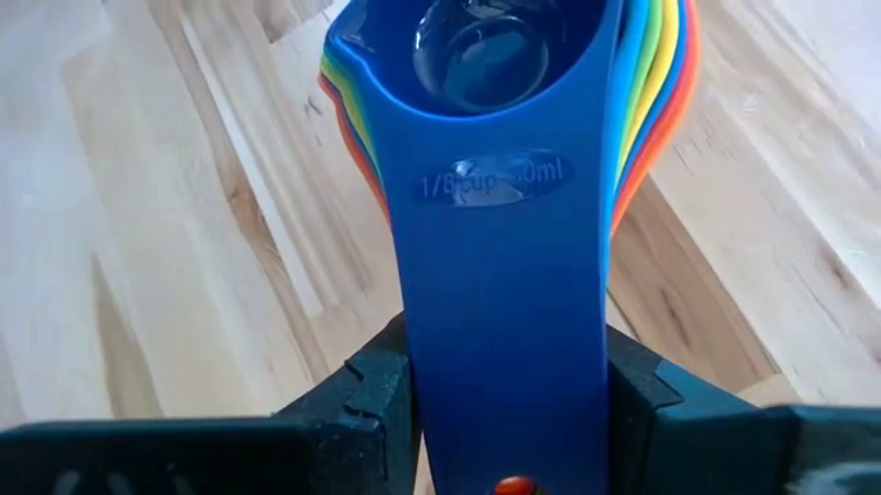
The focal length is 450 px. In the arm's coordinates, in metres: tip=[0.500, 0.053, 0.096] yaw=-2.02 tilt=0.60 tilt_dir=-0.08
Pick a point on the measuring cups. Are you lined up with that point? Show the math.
Measuring cups: pixel (503, 165)
Spot straight below the gripper: (491, 324)
Offset right in the picture ~ 0.009 m
Offset up in the picture ~ 0.024 m
Picture right, in the arm's axes = (cos(yaw), sin(yaw)) = (cos(-2.02), sin(-2.02)) = (-0.434, -0.901)
Picture up, in the arm's axes = (-sin(yaw), cos(yaw)) = (0.901, -0.434)
Move = offset right * picture right + offset up * picture up = 0.009 * (-0.434, -0.901) + 0.024 * (0.901, -0.434) = (0.018, -0.019) m
New position = tip + move = (0.500, 0.053) + (0.018, -0.019) = (0.518, 0.034) m
Length of the move = sqrt(0.018**2 + (-0.019)**2) = 0.026 m
Lined up (within 0.02 m)? 0.026 >= 0.02, so no
